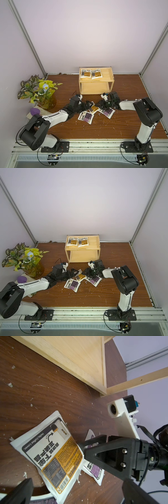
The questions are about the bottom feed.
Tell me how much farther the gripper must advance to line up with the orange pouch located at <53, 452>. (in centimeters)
Estimated 6.0 centimeters.
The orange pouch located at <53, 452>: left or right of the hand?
Left, as far as I can tell.
